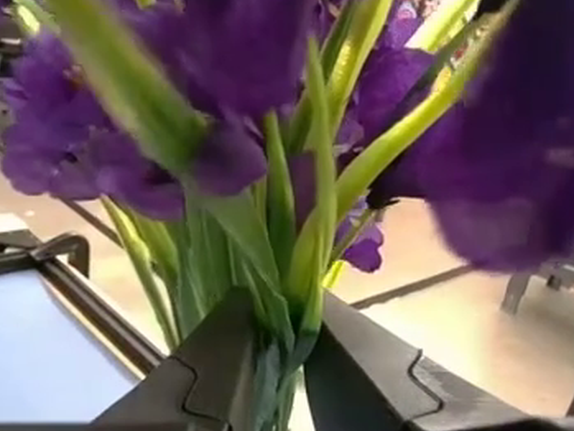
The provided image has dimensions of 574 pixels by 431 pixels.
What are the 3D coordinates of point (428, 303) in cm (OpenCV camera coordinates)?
(68.0, 42.9, 265.8)

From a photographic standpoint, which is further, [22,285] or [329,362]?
[22,285]

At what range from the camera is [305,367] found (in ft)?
0.32

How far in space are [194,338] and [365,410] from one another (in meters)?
0.03

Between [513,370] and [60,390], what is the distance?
2147 millimetres

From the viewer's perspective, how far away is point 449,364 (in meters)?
2.18

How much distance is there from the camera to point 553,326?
8.700 feet

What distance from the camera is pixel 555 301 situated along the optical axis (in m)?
2.95

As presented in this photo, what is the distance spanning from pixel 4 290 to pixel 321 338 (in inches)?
22.99

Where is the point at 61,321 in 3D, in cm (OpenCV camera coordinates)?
(-23.6, 11.1, 53.6)

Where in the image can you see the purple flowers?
[270, 342]

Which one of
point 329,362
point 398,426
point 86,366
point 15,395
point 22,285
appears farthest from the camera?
point 22,285

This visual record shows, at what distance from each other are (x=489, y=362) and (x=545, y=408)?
0.27m

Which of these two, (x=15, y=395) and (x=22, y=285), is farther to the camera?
(x=22, y=285)

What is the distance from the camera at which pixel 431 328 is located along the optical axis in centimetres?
243.1

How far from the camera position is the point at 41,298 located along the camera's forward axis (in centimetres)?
57.1

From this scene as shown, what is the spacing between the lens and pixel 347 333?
8.3 cm

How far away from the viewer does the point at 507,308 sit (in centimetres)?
275.6
